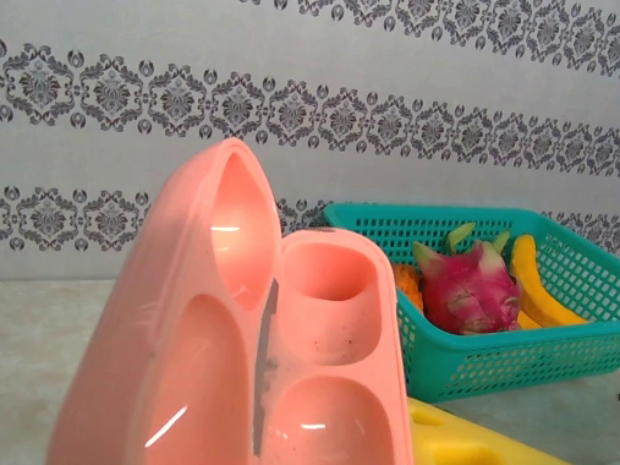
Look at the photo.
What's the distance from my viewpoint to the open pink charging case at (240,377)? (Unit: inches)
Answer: 2.8 inches.
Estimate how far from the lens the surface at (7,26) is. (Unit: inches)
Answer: 16.1 inches.
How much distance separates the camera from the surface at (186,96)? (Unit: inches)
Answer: 18.9 inches.
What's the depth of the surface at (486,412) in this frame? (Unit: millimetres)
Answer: 449 millimetres.
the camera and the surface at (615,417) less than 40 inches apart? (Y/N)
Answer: Y.
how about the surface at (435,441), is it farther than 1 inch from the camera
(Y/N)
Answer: Y.
